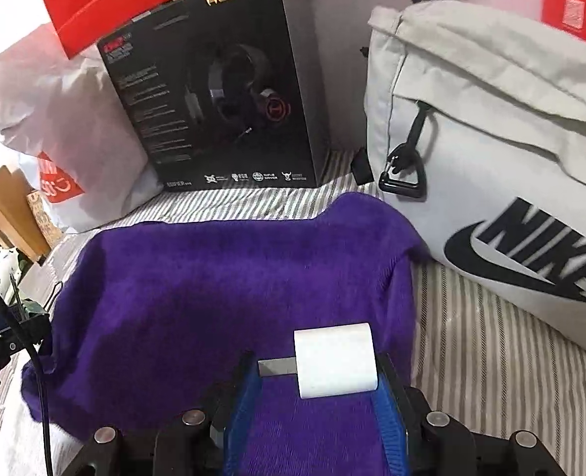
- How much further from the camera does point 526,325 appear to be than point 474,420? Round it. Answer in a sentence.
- Seen from the camera, point 526,325 lies further off than point 474,420 by about 3 cm.
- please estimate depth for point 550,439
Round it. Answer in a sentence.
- Point 550,439 has a depth from the camera of 11 cm.
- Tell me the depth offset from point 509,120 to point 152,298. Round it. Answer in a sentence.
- Relative to point 509,120, point 152,298 is further back by 13 cm.
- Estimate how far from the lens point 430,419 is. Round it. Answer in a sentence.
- The depth at point 430,419 is 6 cm.
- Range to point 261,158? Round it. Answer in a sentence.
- The distance between the lens and point 261,158 is 32 cm.
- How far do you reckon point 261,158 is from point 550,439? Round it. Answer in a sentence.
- The distance of point 261,158 from point 550,439 is about 36 cm.
